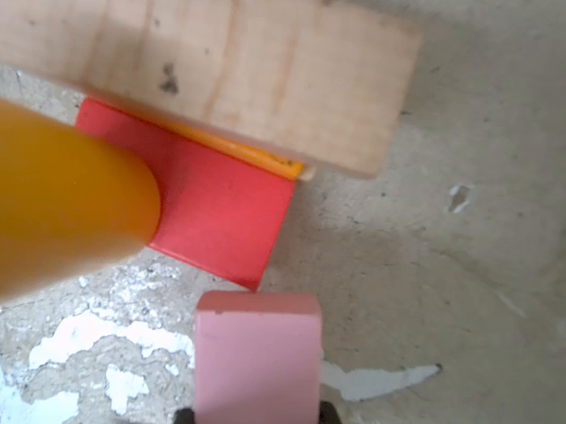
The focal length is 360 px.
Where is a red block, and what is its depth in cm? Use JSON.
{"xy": [223, 199], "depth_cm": 9.2}
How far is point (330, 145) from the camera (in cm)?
6.2
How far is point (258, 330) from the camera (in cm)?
8.2
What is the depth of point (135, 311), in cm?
12.8
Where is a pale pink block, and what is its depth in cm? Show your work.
Location: (259, 334)
Edge pixels: (195, 419), (317, 421)
Span in the image = sqrt((317 - 195)^2 + (421 - 419)^2) = 122 px
Physical span: about 2.8 cm
Distance from the camera = focal length * physical span / span in the image = 360 * 2.8 / 122 = 8.3 cm
